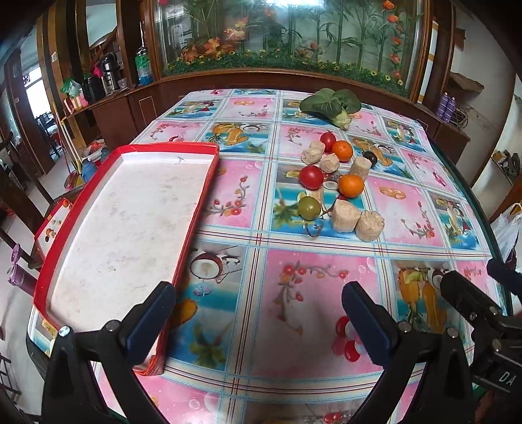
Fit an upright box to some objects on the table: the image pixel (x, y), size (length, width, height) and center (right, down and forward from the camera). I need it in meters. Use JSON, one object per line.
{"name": "beige cylindrical chunk", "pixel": [370, 224], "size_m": [0.030, 0.028, 0.026], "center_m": [0.122, 0.017, 0.205]}
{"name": "beige cylindrical chunk", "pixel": [345, 216], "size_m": [0.030, 0.024, 0.029], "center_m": [0.092, 0.007, 0.211]}
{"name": "green tomato", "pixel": [309, 208], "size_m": [0.024, 0.021, 0.022], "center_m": [0.053, -0.001, 0.221]}

